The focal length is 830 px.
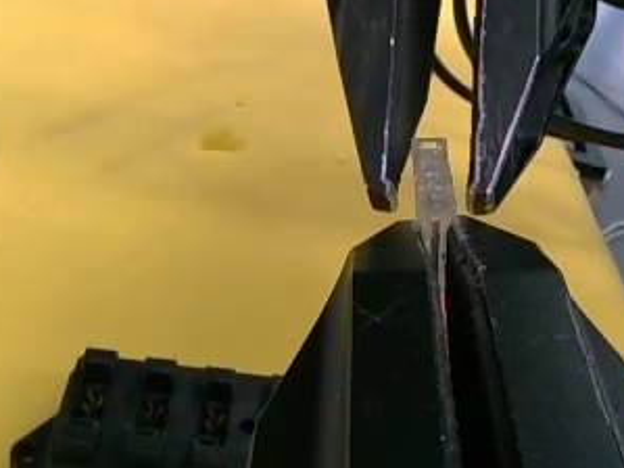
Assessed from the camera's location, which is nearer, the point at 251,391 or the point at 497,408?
the point at 497,408

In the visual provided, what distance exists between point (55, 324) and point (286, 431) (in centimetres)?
20.0

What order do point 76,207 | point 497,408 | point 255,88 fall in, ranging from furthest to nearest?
point 255,88 > point 76,207 > point 497,408

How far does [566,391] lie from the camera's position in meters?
0.065

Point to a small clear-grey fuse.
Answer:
(433, 178)

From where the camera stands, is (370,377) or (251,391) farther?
(251,391)

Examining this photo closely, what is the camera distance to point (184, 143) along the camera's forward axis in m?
0.334

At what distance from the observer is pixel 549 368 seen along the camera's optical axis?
0.219ft

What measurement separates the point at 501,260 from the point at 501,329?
0.012 m

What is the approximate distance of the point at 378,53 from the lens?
0.113 m

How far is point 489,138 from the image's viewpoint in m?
0.100

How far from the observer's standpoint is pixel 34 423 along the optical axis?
0.227 m

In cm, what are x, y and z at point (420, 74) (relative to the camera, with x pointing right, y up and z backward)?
(1.5, 2.3, -11.6)

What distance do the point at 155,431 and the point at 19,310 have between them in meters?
0.080

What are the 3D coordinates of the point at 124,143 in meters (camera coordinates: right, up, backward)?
(-0.074, 0.036, -0.327)

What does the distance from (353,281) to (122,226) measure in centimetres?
22.3

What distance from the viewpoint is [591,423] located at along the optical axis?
63 mm

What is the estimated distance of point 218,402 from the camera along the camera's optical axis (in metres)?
0.208
